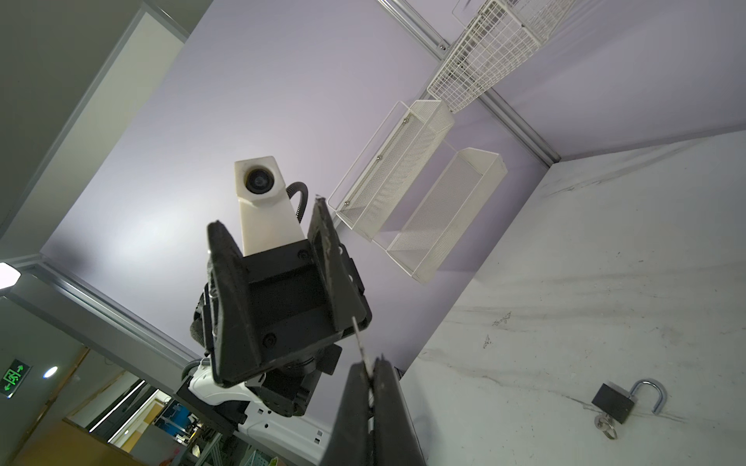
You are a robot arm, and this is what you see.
**What offset, measured in the gripper's frame, separates the fingertips from the black padlock @ (613, 403)?**
297 millimetres to the right; 233 millimetres down; 126 millimetres forward

